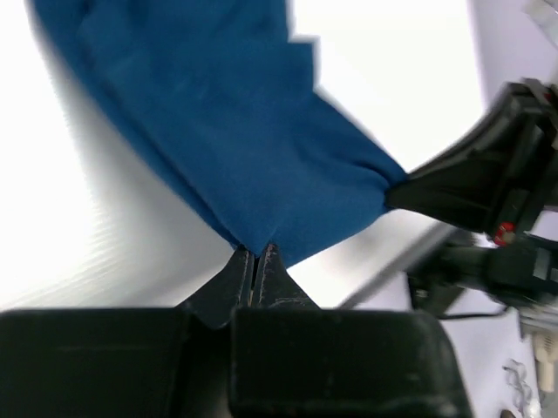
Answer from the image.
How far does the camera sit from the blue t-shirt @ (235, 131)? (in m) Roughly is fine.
About 0.28 metres
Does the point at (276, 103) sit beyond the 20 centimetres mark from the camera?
Yes
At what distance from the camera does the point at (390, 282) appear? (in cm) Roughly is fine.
About 45 centimetres
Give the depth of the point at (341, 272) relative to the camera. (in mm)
About 396 millimetres
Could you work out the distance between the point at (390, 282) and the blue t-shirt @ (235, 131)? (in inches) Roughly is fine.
About 12 inches
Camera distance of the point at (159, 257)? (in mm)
About 269 millimetres
